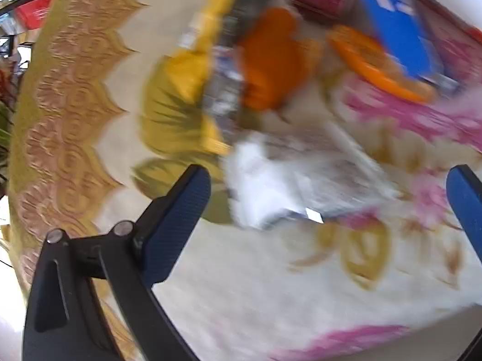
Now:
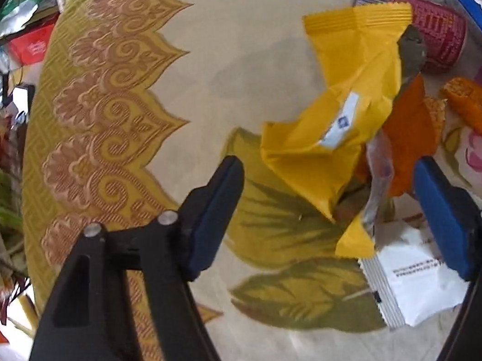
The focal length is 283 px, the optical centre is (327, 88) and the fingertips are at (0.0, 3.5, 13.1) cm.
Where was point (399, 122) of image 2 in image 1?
[257, 49]
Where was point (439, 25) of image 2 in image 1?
out of view
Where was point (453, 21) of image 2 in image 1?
out of view
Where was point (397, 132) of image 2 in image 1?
[254, 56]
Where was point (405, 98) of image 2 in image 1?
[264, 31]
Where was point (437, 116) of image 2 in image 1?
[307, 53]
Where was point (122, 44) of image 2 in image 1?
[104, 0]
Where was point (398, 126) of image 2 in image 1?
[255, 52]
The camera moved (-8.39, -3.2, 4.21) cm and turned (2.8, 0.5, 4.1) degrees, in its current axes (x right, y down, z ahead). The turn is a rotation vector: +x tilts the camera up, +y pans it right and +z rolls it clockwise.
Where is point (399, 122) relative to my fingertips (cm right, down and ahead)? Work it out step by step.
Match in image 1: (257, 49)
Lens distortion: small
With the camera's turn undone = (257, 49) rotated by (-2.8, -0.5, -4.1) degrees = (253, 68)
Shift in x = 253 - 399 = -146 px
Pixels from centre = 253 - 327 = -74 px
Depth = (focal length * move right - pixels from centre * move ahead) / shift = (283 * (-8.39) - (-74) * 4.21) / (-146) = (-2374.37 - (-311.54)) / (-146) = -2062.83 / (-146) = 14.1 cm
Right of the camera = (x - centre x) * depth / focal length = (399 - 327) * 14.1 / 283 = 3.6 cm
Down from the camera = (y - centre y) * depth / focal length = (122 - 88) * 14.1 / 283 = 1.7 cm
Offset = (right, down, depth) - fingertips = (3.6, 1.7, 14.1) - (0.0, 3.5, 13.1) = (3.6, -1.8, 1.0) cm
Between the fingers? maybe
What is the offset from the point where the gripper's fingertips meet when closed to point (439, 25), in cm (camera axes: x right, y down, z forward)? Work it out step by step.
Match in image 1: out of view, so can't triangulate
Estimated depth ~ 17.5 cm
Right of the camera ~ 7.4 cm
Down from the camera ~ -4.2 cm
Offset = (right, down, depth) - fingertips = (7.4, -4.2, 17.5) - (0.0, 3.5, 13.1) = (7.4, -7.7, 4.4) cm
Between the fingers? no
